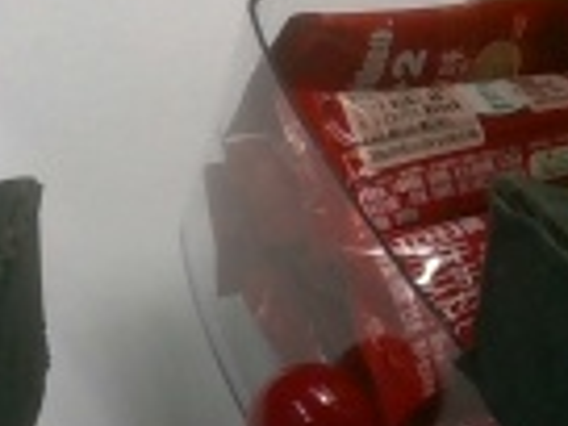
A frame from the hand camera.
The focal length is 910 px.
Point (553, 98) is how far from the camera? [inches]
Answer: 6.8
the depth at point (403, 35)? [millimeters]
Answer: 160
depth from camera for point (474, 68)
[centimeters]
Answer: 17.3
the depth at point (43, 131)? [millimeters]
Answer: 220
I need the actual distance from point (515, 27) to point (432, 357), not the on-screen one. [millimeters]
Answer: 87
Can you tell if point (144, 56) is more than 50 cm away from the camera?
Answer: No.
